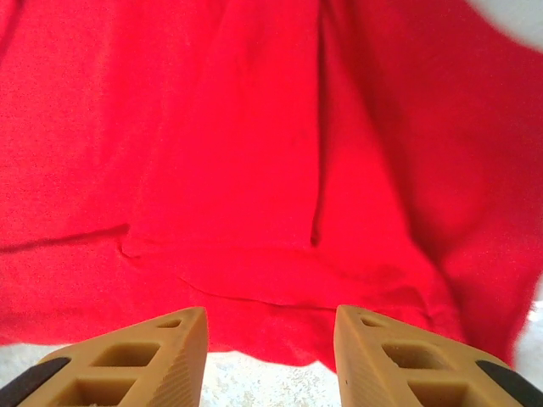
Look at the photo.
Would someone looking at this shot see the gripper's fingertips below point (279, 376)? nope
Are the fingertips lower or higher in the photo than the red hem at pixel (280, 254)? lower
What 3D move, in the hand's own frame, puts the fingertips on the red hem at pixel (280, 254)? 4 mm to the right, 35 mm down, 81 mm forward
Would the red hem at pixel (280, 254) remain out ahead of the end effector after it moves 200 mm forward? nope
